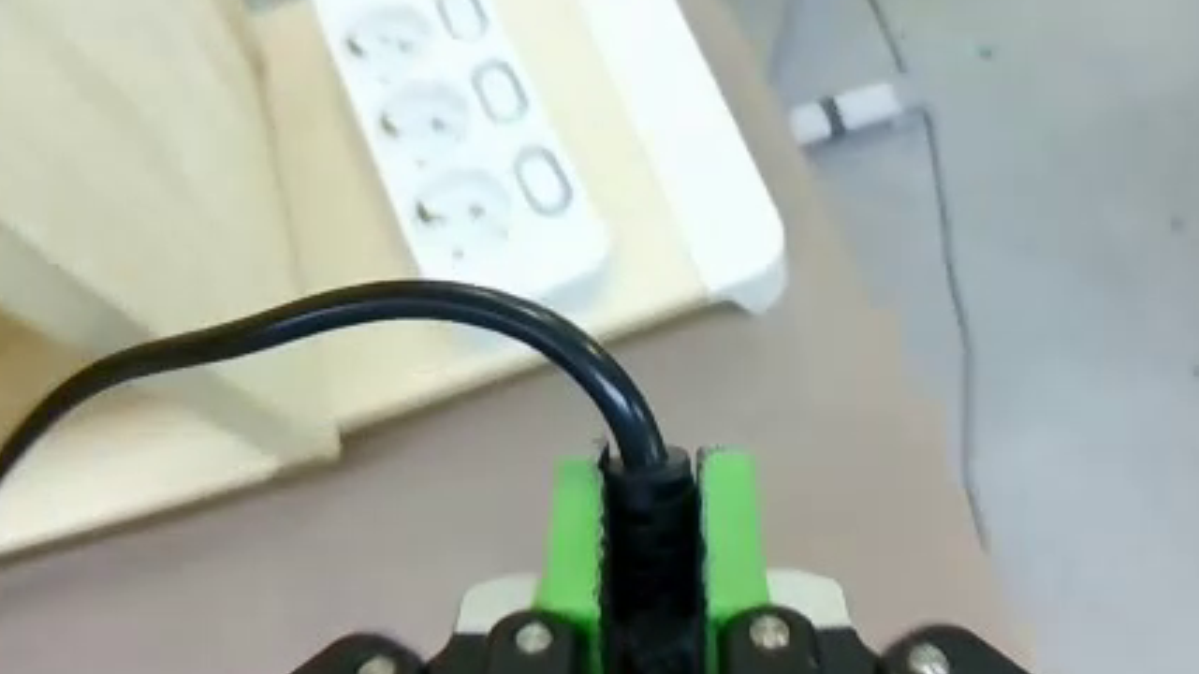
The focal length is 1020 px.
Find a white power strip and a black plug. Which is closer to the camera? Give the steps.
White power strip: at (459, 127), depth ~ 38.5 cm
Black plug: at (638, 534), depth ~ 13.6 cm
Depths: 13.6 < 38.5
Closer: black plug
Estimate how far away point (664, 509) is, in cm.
13.6
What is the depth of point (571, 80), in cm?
43.5
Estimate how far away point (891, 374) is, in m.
0.45
